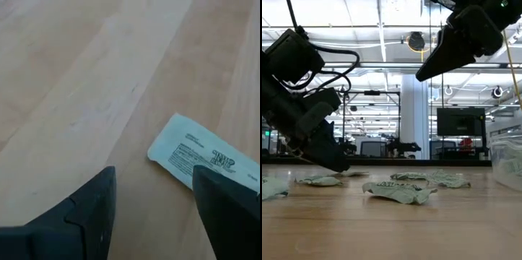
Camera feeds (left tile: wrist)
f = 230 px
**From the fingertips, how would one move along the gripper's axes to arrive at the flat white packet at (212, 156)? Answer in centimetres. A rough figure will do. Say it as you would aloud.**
three centimetres right; zero centimetres up; one centimetre forward

